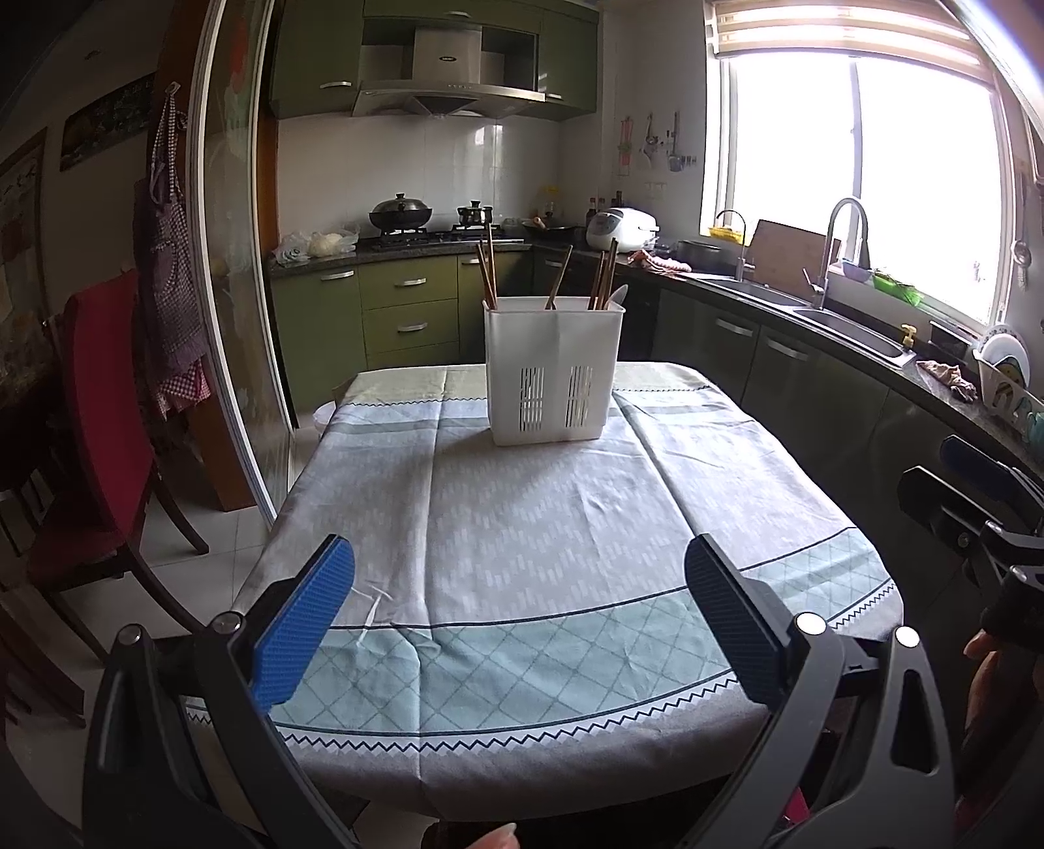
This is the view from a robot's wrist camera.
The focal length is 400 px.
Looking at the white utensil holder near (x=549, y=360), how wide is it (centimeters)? I'd estimate 13.7 centimeters.
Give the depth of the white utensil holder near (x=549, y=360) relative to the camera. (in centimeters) Estimated at 40.9 centimeters.
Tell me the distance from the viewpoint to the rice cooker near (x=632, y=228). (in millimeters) About 1562 millimeters from the camera.
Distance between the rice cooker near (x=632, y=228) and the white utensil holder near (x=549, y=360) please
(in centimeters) 148.5 centimeters or so.
